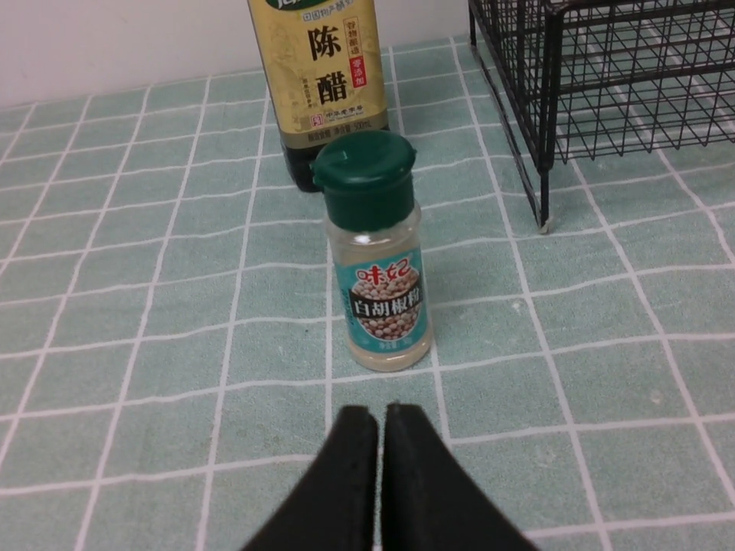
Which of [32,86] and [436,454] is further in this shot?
[32,86]

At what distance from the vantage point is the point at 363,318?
0.290 metres

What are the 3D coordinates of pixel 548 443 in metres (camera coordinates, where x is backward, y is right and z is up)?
(-0.269, 0.070, -0.065)

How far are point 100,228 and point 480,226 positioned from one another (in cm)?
22.7

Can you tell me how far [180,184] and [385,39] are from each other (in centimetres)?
21.7

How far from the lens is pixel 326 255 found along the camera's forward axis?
1.222ft

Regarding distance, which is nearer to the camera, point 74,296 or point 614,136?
point 74,296

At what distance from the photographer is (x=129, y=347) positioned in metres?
0.338

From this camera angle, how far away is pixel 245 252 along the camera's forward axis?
38.4 centimetres

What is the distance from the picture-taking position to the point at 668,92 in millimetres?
454

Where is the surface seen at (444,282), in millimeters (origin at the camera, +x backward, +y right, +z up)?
(-344, 38, -4)

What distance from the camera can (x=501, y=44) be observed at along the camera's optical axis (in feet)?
1.480

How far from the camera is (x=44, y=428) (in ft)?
1.006

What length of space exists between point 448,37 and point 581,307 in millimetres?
315

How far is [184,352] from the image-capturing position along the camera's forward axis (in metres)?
0.331

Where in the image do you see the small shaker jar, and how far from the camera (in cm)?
[381, 261], 26.8 cm

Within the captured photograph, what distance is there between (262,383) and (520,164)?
0.206 m

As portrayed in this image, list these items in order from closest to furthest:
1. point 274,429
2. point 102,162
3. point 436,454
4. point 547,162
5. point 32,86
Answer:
1. point 436,454
2. point 274,429
3. point 547,162
4. point 102,162
5. point 32,86
